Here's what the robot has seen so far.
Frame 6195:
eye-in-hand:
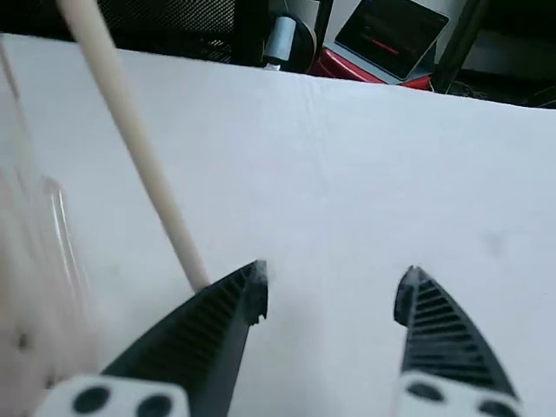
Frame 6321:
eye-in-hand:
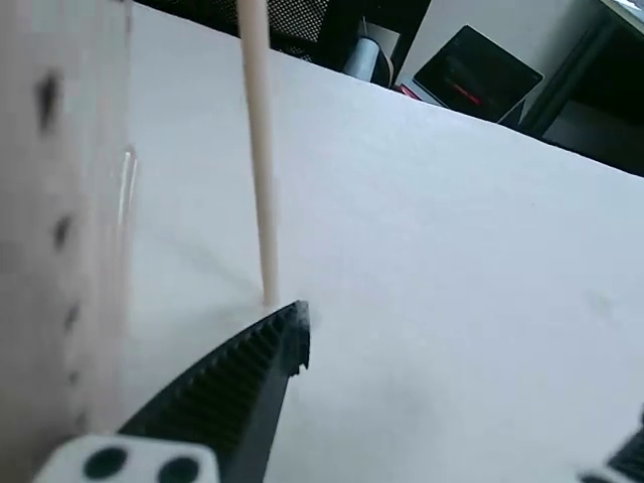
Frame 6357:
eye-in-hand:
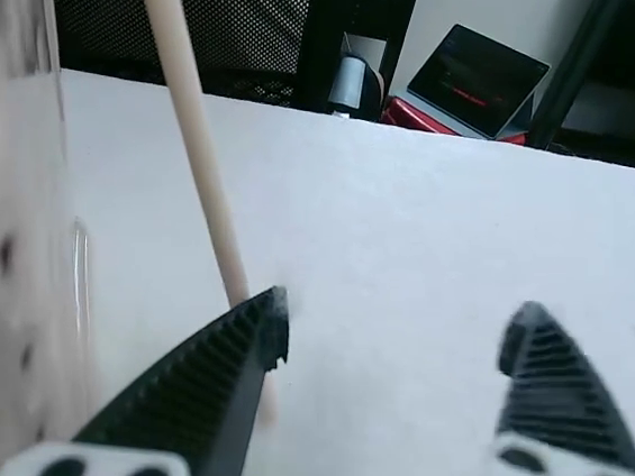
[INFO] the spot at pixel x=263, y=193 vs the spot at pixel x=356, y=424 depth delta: 8.0 cm
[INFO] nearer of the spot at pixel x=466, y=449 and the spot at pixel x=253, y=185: The spot at pixel x=466, y=449
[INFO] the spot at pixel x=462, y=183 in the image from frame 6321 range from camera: 24.2 cm
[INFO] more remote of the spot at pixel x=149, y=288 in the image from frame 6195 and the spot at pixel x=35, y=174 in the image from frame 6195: The spot at pixel x=35, y=174 in the image from frame 6195
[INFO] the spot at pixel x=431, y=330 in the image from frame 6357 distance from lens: 18.7 cm
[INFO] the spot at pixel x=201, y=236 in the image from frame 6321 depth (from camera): 16.6 cm
